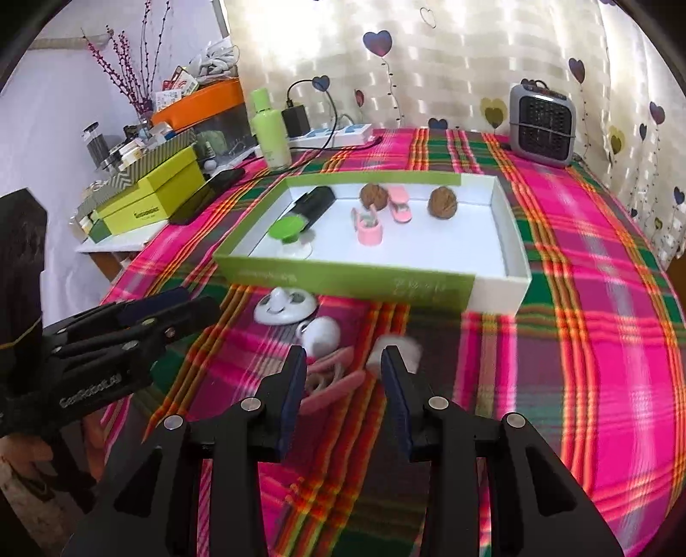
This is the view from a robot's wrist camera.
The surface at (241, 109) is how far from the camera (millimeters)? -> It's about 523mm away.
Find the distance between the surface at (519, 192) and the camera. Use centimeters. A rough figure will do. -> I'd estimate 25cm.
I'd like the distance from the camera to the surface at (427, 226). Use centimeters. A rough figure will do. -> I'd estimate 23cm.
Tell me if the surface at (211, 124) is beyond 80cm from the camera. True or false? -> False.
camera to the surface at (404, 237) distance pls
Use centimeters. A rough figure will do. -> 23cm from the camera.
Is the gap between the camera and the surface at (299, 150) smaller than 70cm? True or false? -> True.
